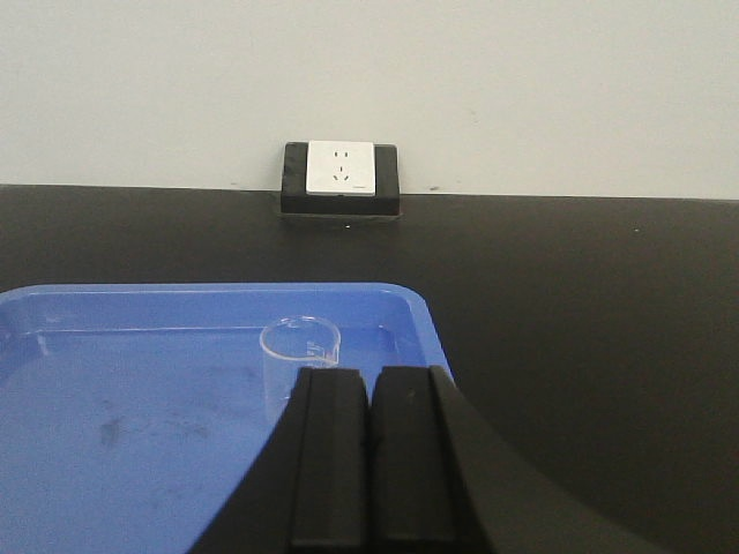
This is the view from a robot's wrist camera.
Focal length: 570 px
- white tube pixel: Not in view
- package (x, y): No package visible
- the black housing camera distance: 28 inches
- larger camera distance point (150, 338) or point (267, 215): Point (267, 215)
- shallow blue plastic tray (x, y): (116, 392)
